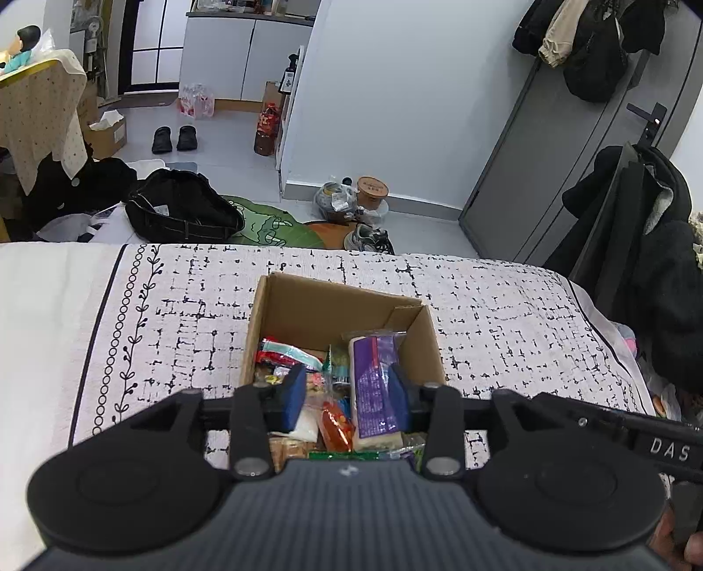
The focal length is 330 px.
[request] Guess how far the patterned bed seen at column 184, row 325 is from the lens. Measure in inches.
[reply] about 12.9in
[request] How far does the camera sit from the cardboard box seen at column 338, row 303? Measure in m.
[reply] about 0.306m
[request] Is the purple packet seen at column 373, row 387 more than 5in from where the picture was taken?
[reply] yes
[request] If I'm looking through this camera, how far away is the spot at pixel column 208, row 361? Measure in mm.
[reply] about 308mm
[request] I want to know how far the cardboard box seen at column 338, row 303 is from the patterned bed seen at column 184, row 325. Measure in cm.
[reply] about 17.4cm
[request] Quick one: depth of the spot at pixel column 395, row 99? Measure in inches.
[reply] about 45.8in
